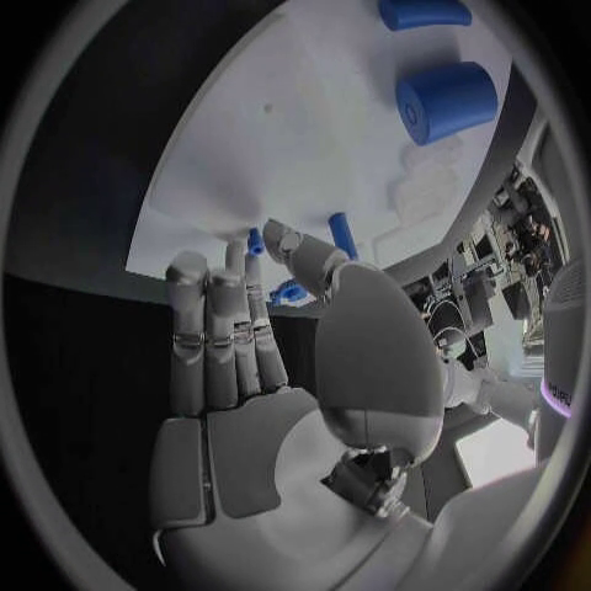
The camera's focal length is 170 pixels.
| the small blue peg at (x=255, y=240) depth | 0.127 m |
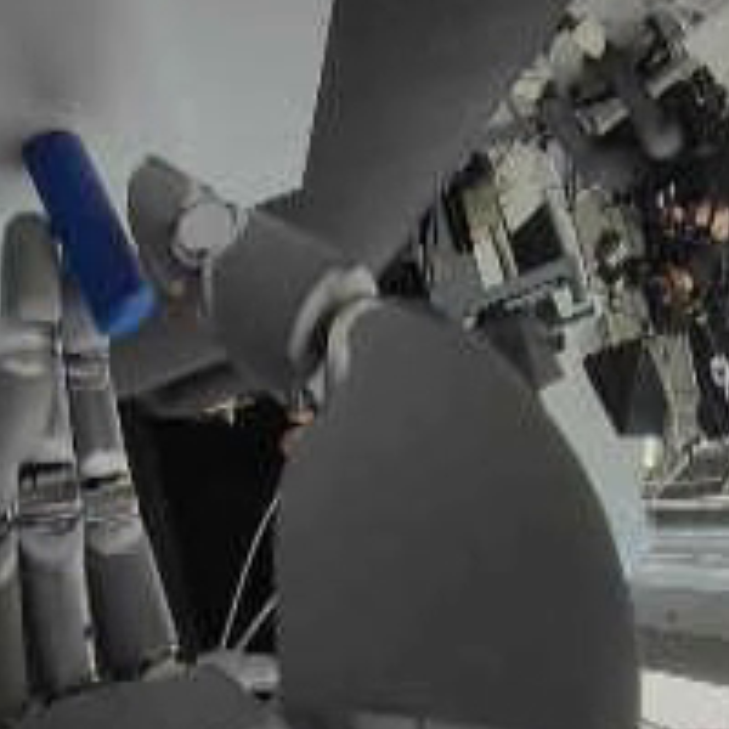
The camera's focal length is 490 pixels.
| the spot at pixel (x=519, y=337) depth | 1.522 m |
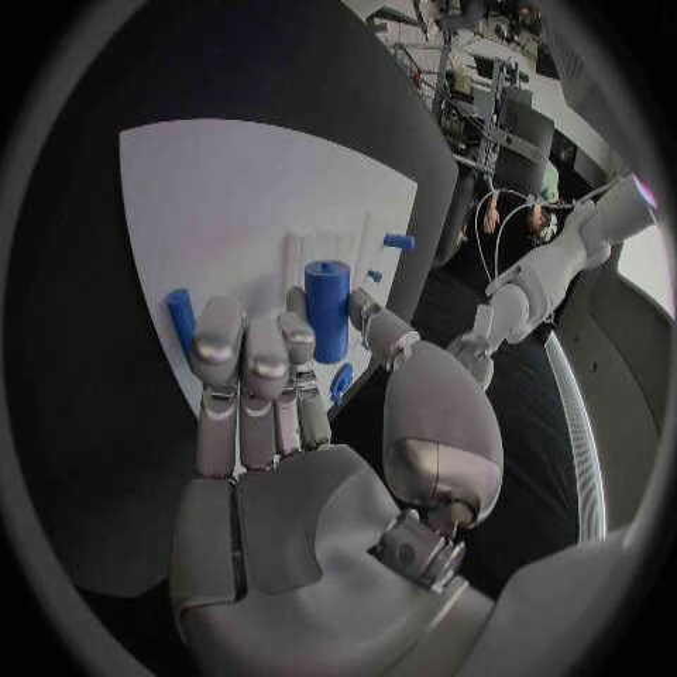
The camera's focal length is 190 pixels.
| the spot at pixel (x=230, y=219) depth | 0.104 m |
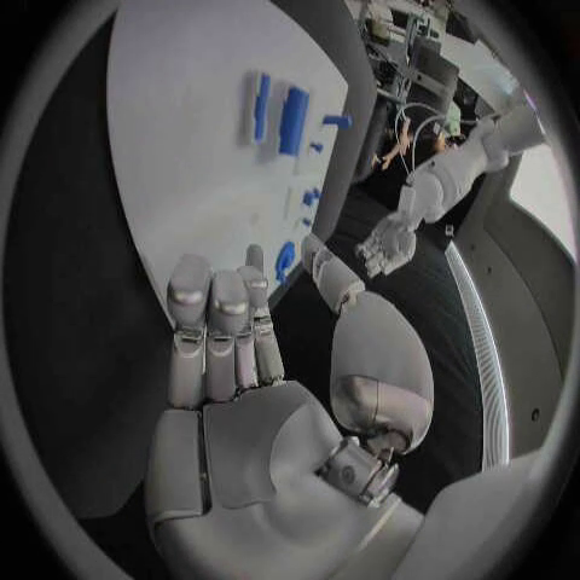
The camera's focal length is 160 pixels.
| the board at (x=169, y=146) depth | 0.078 m |
